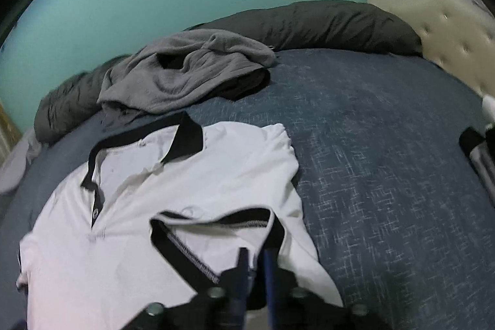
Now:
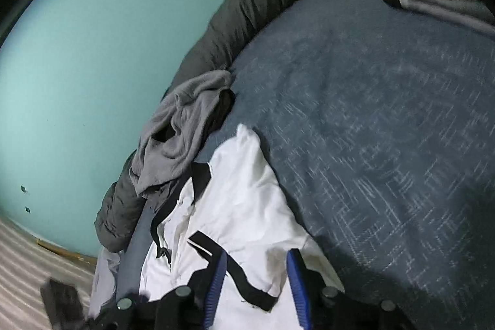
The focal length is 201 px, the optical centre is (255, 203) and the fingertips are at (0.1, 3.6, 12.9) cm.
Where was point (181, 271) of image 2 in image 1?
[109, 233]
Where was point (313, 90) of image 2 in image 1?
[369, 156]
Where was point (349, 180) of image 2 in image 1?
[368, 269]
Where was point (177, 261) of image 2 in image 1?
[109, 216]
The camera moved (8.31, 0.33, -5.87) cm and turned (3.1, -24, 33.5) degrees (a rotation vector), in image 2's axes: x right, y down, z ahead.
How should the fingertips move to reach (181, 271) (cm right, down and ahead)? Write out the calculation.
Same point in image 1: (109, 233)
Lens distortion: too large to triangulate
Depth by eye: about 29.3 cm
Right of the camera: about -11.9 cm
Down from the camera: about 10.9 cm
Offset = (right, down, depth) - fingertips = (-11.9, 10.9, 29.3) - (0.1, 3.6, 12.9) = (-12.0, 7.3, 16.4) cm
If I closed now, would that point be between the fingertips? no
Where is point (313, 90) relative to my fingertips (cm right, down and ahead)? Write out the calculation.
Same point in image 1: (369, 156)
Lens distortion: significant, but it mostly cancels in the depth
Without the rotation = (369, 156) rotated by (-3.1, 24, -33.5) degrees = (445, 48)
Shift in x = 445 - 313 = 132 px
Pixels from centre = 445 - 255 = 190 px
Depth = (focal length * move right - pixels from centre * move ahead) / shift = (201 * 8.31 - 190 * (-5.87)) / 132 = (1670.31 - (-1115.3)) / 132 = 2785.61 / 132 = 21.1 cm
Right of the camera: about 7.1 cm
Down from the camera: about -13.9 cm
Offset = (right, down, depth) - fingertips = (7.1, -13.9, 21.1) - (0.1, 3.6, 12.9) = (7.0, -17.5, 8.2) cm
If I closed now, would that point be between the fingertips? no
